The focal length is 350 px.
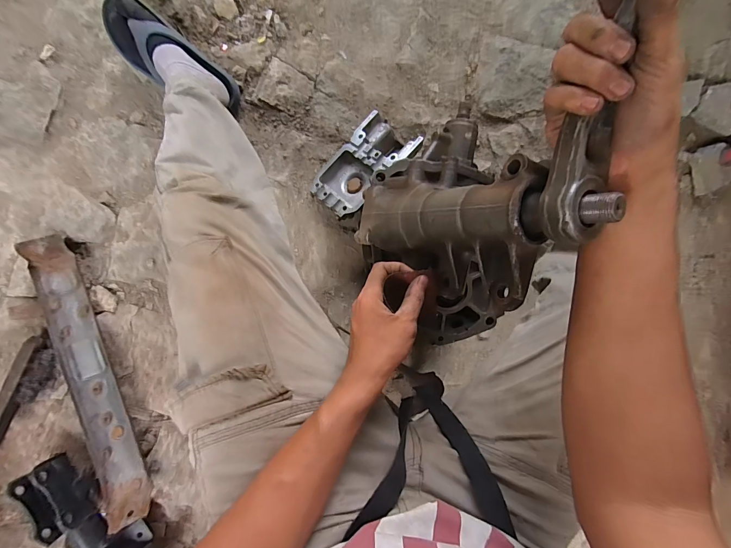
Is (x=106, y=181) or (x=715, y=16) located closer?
(x=106, y=181)

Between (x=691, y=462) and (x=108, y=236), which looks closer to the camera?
(x=691, y=462)

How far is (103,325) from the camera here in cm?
67.4

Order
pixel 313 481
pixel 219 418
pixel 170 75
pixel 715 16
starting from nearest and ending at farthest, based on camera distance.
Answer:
1. pixel 313 481
2. pixel 219 418
3. pixel 170 75
4. pixel 715 16

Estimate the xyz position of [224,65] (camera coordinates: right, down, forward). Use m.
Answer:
(-0.284, -0.417, 0.704)

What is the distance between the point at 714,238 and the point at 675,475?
93.4 centimetres

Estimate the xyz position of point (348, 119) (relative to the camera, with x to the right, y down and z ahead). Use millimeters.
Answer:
(-36, -326, 741)

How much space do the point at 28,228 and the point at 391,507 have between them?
2.697 ft

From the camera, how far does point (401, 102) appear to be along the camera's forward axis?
0.761 metres

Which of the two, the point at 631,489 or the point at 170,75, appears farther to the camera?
the point at 170,75

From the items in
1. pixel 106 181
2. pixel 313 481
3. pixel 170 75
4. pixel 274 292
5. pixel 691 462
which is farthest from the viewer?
pixel 106 181

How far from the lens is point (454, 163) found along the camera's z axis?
0.398 m

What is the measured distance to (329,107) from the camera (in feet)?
2.390

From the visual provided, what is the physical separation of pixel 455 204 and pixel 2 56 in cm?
88.5

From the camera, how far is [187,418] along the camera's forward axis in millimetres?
332

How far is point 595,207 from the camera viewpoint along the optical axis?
224 millimetres

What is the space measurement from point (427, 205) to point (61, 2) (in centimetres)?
82.5

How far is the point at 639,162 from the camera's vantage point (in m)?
0.232

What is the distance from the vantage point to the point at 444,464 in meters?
0.362

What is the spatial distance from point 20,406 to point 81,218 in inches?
14.73

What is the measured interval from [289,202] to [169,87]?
271 mm

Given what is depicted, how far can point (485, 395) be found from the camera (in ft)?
1.421

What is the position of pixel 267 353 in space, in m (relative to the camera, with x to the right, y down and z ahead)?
(-0.097, 0.079, 0.343)
